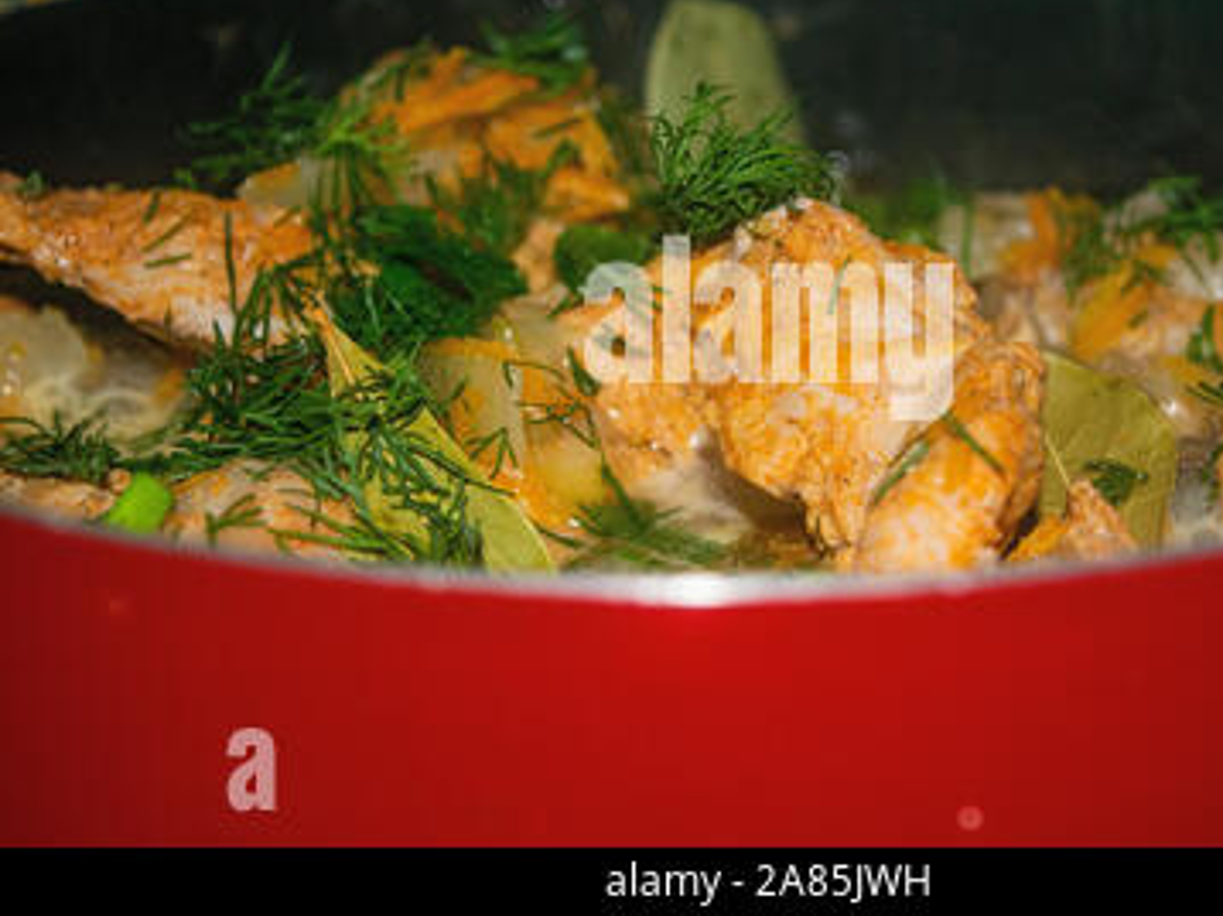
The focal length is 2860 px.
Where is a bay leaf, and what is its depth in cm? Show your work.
Pixel: (1108, 439)
Opposite edges: (1047, 353), (1163, 538)
Span in the image = √((1163 - 1047)² + (538 - 353)²) = 218 px
Real span ≈ 3.2 cm
Depth = focal length × real span / span in the image = 2860 × 3.2 / 218 = 42.0 cm
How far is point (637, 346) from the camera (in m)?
0.430
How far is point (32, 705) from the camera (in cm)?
35.9
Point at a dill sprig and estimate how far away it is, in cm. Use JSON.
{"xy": [1173, 230], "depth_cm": 51.6}
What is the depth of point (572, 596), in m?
0.330
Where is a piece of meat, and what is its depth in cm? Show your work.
Pixel: (831, 401)
Opposite edges: (582, 309), (1036, 463)
Span in the image = √((1036 - 582)² + (463 - 309)²) = 479 px
Real span ≈ 6.7 cm
Depth = focal length × real span / span in the image = 2860 × 6.7 / 479 = 40.0 cm
